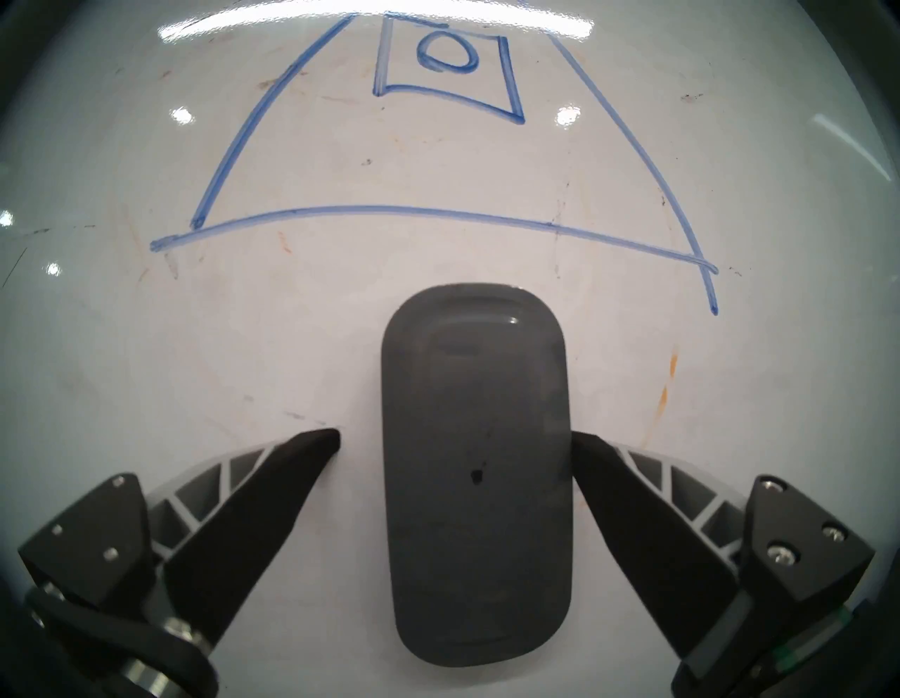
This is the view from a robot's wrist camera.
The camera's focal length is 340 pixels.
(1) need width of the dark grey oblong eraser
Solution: Roughly 5.7 cm.
